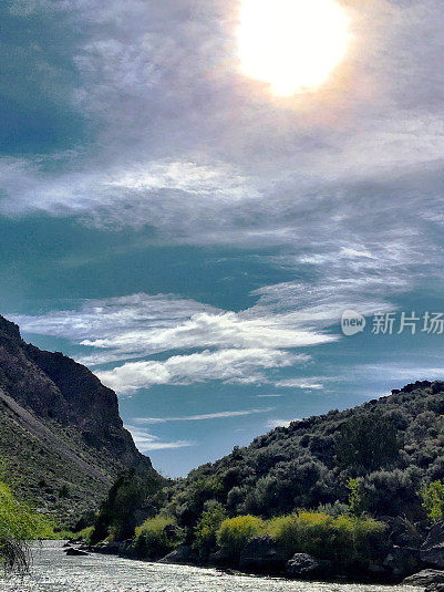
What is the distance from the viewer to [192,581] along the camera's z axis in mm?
47540

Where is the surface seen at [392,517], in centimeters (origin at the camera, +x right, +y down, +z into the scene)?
(1729, 2265, 5648)

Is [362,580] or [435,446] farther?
[435,446]

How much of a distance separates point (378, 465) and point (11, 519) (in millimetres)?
59227

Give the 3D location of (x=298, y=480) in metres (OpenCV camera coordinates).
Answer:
(9.75, 23.88, 71.01)

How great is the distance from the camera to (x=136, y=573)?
53.6 meters

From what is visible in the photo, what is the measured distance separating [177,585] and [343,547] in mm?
17514

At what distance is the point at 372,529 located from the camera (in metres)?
53.0

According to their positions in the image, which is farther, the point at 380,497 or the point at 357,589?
the point at 380,497

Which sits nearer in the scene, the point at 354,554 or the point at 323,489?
the point at 354,554

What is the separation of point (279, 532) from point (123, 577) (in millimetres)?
16630

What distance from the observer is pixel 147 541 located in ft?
249

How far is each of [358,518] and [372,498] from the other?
601 cm

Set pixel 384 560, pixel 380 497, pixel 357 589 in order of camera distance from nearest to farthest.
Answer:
pixel 357 589, pixel 384 560, pixel 380 497

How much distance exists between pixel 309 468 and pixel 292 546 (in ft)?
55.9

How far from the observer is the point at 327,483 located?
69.2 metres

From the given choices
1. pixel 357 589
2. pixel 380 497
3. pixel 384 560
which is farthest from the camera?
pixel 380 497

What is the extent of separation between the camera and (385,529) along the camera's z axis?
176 feet

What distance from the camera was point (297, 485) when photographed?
7029cm

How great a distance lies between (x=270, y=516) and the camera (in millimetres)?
68681

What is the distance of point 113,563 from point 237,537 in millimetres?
15784

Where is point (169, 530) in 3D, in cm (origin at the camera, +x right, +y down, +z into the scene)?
(-724, 3277, 7595)

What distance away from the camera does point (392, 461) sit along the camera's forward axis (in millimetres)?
70515
